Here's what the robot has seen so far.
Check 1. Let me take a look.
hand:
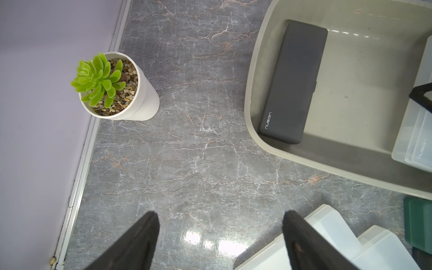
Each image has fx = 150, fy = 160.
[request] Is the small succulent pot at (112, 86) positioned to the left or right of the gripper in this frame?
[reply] Left.
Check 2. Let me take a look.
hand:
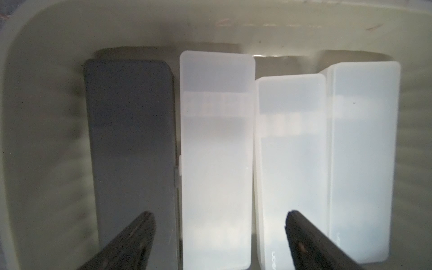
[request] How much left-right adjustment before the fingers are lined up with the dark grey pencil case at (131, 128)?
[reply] 2.9 in left.
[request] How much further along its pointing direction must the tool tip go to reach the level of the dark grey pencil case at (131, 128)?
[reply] 2.2 in.
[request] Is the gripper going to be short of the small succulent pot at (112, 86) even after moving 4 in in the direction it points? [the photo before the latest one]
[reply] Yes.
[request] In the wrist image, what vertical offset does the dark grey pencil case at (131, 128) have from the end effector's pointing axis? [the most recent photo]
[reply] 1.3 in up.
